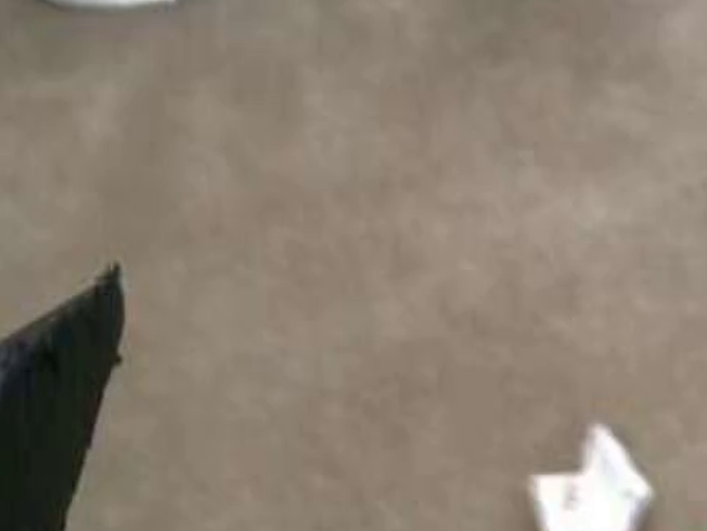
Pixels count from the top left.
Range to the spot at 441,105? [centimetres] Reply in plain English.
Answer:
I'd estimate 79.7 centimetres.
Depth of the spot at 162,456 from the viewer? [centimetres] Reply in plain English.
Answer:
Depth: 61.2 centimetres.
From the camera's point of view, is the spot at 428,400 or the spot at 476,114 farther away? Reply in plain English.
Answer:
It would be the spot at 476,114.
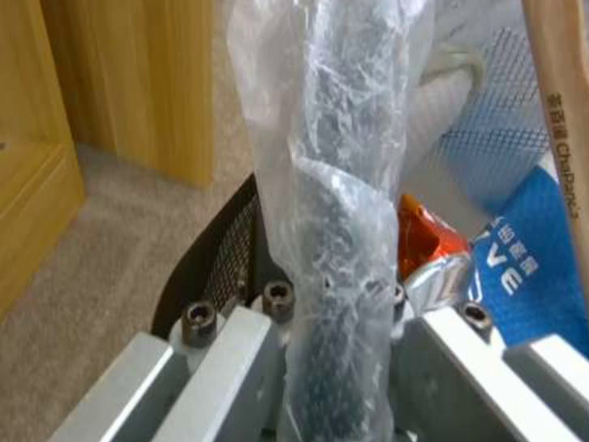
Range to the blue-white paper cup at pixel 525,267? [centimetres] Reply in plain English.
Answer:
I'd estimate 19.4 centimetres.
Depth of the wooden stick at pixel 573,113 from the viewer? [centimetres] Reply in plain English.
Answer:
Depth: 12.8 centimetres.
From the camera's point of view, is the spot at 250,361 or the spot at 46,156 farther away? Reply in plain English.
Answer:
It would be the spot at 46,156.
